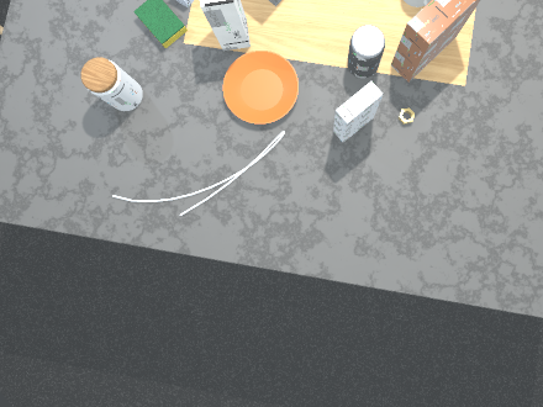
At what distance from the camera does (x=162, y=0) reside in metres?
1.141

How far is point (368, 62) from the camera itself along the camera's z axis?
1.001m

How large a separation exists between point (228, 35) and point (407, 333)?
1.407 metres

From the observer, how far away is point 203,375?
200.2 centimetres

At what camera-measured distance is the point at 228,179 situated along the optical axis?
3.674 feet

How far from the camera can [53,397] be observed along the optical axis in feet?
6.757

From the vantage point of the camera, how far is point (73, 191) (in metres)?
1.160

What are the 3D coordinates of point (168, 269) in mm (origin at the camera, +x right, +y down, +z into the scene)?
(-427, 274, 2050)

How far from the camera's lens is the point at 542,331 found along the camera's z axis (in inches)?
73.66

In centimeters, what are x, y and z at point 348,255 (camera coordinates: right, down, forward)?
(17.6, 11.9, 108.2)

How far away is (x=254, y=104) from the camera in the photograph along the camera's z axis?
1127 mm

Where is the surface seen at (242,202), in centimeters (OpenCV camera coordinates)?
(-6.6, -0.2, 111.6)

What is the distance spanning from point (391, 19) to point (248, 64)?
1.182ft

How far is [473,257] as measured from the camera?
1.052 meters
